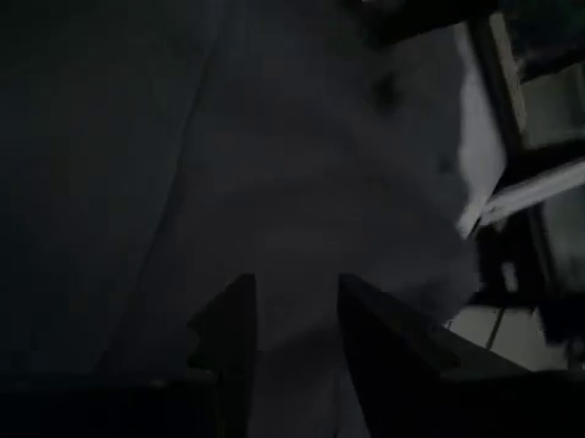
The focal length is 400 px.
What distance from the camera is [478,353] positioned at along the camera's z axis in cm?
6.5

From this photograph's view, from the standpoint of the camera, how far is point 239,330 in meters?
0.073

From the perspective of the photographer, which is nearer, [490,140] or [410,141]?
[410,141]

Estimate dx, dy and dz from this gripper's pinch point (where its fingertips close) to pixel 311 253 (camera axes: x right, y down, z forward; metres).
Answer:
(0.007, -0.001, 0.110)

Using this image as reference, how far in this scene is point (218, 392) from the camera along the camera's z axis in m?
0.059

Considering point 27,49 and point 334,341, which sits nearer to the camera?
point 27,49

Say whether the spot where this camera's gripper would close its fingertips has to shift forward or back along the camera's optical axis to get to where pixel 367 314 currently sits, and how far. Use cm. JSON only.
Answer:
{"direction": "back", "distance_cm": 2.7}

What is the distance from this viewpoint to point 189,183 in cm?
16.8

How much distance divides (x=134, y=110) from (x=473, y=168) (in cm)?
36.9

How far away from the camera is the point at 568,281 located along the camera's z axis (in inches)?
24.12

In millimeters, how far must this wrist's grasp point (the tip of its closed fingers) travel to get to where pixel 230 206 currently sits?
85

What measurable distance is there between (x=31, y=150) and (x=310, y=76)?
0.158 meters

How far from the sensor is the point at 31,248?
122 millimetres

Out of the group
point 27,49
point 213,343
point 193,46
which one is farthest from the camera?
point 193,46

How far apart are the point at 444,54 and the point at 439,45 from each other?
10mm

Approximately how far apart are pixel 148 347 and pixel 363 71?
0.226 meters

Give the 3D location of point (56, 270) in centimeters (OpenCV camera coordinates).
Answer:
(-8.0, 1.7, 12.7)

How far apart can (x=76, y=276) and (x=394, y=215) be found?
0.704ft

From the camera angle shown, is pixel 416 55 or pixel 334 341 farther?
pixel 416 55

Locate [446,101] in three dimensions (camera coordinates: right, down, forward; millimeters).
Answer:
(147, -112, 386)

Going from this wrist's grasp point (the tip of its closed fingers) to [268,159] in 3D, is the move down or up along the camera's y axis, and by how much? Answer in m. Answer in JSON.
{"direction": "up", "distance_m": 0.051}

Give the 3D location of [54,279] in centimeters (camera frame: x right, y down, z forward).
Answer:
(-8.0, 2.0, 12.6)

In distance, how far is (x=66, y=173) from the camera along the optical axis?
132mm

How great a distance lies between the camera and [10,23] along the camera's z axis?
0.410 ft

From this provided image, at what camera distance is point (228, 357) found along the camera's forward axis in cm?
6.5

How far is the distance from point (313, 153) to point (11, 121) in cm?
15.1

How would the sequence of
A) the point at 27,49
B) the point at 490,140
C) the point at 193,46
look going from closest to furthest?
the point at 27,49
the point at 193,46
the point at 490,140
